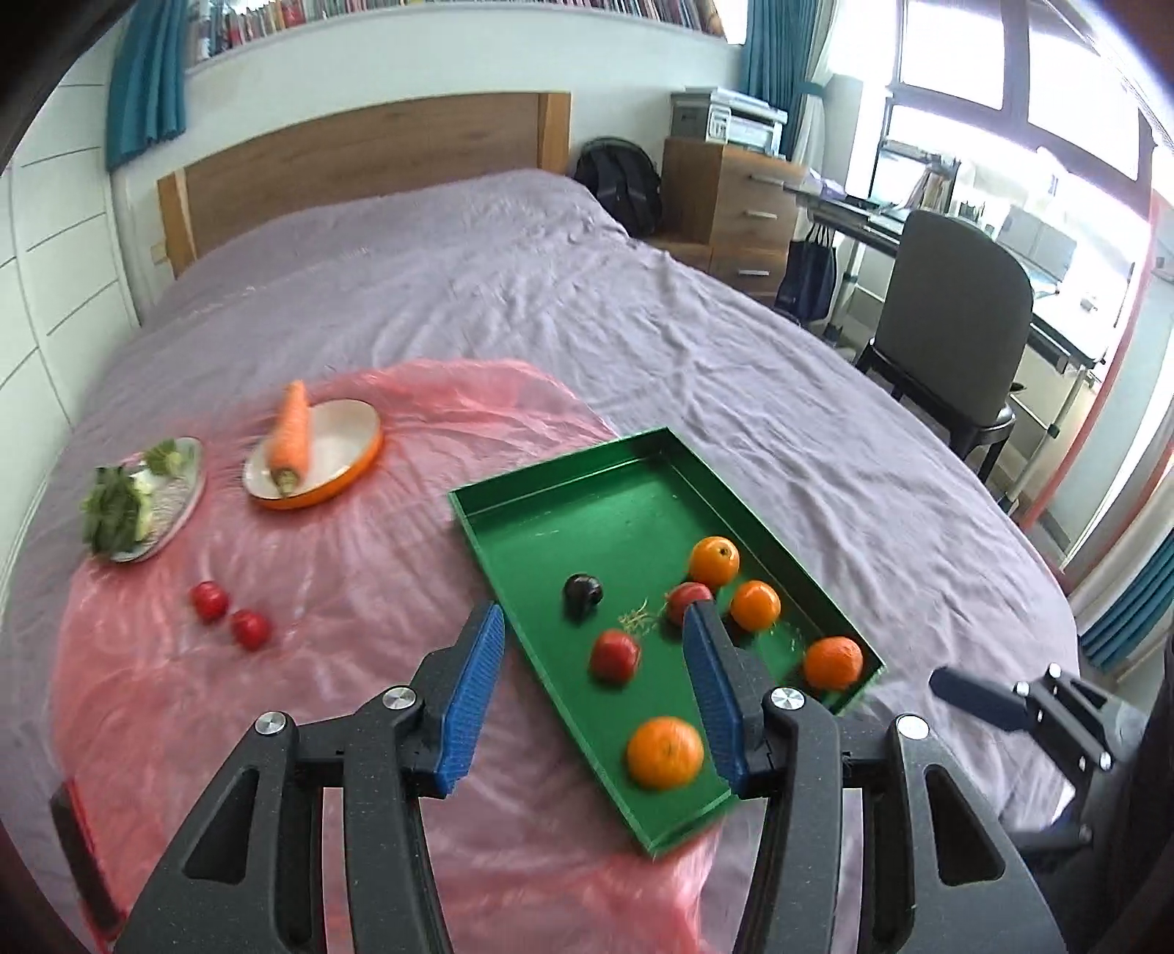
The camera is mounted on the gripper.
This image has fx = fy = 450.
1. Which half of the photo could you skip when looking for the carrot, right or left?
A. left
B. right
B
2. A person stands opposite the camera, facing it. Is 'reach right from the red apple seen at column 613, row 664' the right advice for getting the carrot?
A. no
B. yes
B
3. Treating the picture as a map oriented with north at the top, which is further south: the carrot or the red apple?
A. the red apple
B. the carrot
A
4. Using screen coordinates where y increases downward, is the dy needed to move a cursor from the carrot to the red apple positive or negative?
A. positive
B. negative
A
